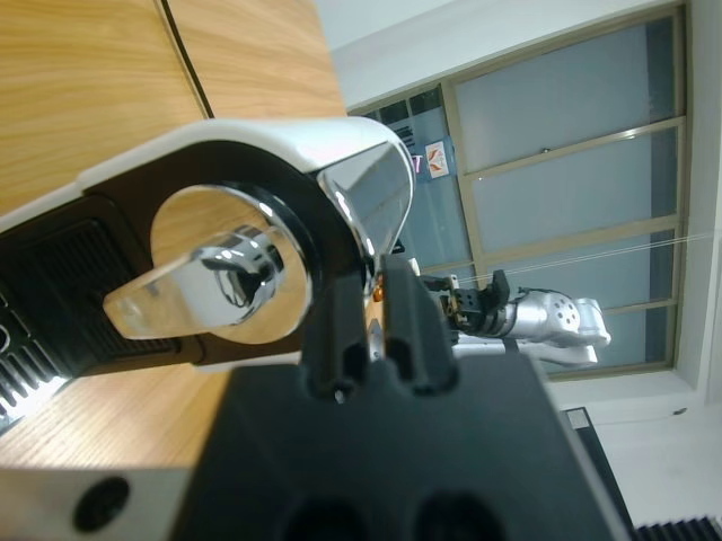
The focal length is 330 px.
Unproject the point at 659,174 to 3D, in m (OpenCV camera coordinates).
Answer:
(1.884, -0.766, 2.140)

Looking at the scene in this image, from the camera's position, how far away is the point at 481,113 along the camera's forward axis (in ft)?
7.156

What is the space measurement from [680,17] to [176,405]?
2910 millimetres

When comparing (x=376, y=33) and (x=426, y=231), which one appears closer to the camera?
(x=376, y=33)

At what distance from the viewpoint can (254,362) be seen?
157 millimetres

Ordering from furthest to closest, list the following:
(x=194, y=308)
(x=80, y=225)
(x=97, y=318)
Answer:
(x=97, y=318)
(x=80, y=225)
(x=194, y=308)

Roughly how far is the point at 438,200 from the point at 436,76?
0.783 meters

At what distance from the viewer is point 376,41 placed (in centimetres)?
199.2

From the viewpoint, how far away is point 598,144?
7.024 ft

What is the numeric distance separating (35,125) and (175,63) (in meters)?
0.181

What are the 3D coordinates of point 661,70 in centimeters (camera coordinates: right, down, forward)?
(171.9, -130.2, 189.7)

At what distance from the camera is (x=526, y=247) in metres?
2.526

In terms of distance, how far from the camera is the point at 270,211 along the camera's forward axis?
0.111 metres

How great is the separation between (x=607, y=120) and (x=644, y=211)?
0.679 meters

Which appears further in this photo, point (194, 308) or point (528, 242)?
point (528, 242)

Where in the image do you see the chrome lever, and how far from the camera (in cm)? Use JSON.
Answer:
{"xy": [227, 276], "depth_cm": 10.6}

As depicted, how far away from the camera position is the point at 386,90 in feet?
6.894

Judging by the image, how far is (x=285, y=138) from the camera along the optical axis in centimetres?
10.9
